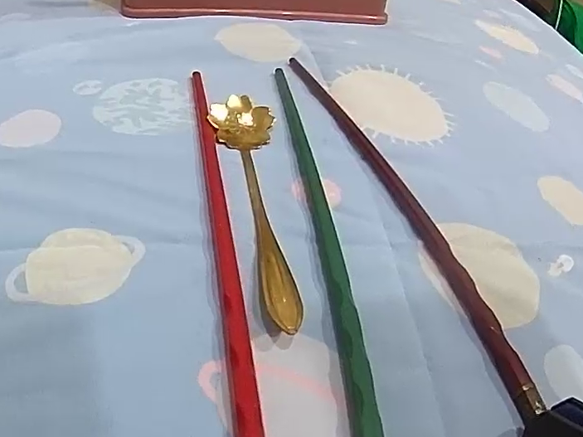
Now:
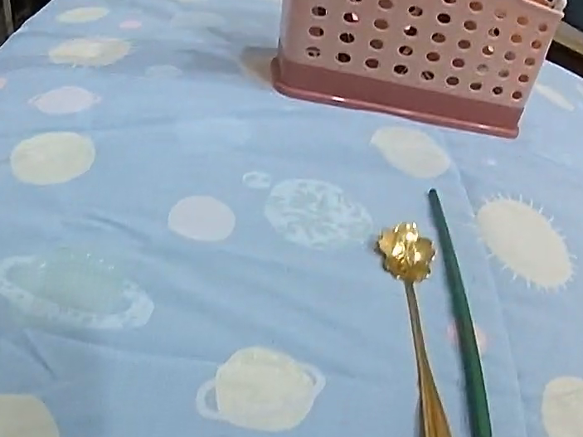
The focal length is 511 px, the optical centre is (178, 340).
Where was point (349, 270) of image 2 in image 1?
[179, 148]
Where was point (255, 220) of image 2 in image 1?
[81, 121]
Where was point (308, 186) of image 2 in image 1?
[140, 85]
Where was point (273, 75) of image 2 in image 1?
[120, 3]
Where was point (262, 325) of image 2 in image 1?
[79, 208]
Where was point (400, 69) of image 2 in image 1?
out of view
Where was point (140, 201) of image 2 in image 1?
out of view
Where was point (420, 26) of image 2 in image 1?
out of view
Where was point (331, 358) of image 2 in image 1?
[153, 227]
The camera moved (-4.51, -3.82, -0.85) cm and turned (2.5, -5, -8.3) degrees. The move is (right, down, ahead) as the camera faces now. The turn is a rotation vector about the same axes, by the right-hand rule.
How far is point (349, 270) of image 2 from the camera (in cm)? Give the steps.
Same point in image 1: (179, 148)
Lens distortion: too large to triangulate
Depth by eye ≈ 20.9 cm
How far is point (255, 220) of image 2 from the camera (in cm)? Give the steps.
Same point in image 1: (81, 121)
Lens distortion: too large to triangulate
Depth by eye ≈ 22.4 cm
